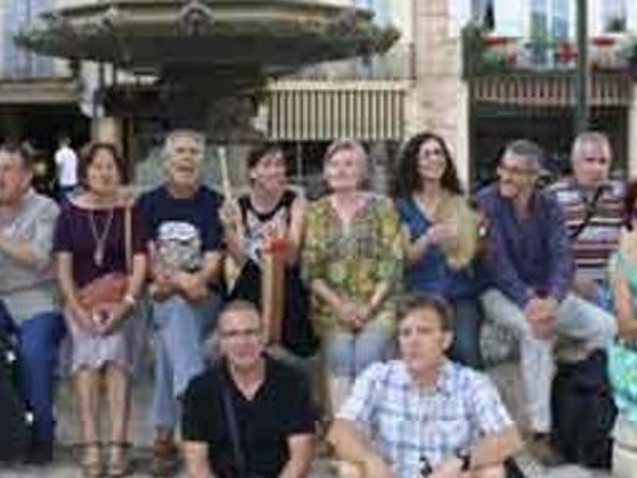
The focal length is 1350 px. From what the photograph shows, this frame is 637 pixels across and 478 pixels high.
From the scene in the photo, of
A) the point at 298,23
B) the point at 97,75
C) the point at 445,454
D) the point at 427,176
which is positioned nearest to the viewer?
the point at 445,454

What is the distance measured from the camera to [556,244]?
254 inches

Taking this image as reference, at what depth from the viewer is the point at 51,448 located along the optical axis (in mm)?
6454

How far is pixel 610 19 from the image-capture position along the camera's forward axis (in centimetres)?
3567

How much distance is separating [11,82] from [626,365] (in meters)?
30.7

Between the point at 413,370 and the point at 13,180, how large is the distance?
2.44m

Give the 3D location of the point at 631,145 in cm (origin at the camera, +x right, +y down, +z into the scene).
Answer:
(842, -251, 3619)

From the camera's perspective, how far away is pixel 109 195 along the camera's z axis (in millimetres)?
6212

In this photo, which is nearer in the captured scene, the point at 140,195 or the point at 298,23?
the point at 140,195

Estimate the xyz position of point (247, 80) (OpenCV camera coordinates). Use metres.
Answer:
(-0.55, -1.23, 10.43)

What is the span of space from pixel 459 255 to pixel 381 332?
0.68 meters

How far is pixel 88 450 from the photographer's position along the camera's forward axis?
20.3 feet

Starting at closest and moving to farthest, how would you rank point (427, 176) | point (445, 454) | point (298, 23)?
point (445, 454)
point (427, 176)
point (298, 23)

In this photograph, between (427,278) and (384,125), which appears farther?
(384,125)

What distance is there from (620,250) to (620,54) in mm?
30501

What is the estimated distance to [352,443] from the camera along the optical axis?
488 cm

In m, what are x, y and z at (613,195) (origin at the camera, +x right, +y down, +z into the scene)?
(1.54, -0.23, 7.01)

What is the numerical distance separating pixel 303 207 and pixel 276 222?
143 millimetres

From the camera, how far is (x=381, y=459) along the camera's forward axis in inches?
192

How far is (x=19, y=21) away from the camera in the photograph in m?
35.1

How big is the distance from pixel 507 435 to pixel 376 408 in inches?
19.5

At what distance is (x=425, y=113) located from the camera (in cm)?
3522

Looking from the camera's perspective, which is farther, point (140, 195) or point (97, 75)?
point (97, 75)
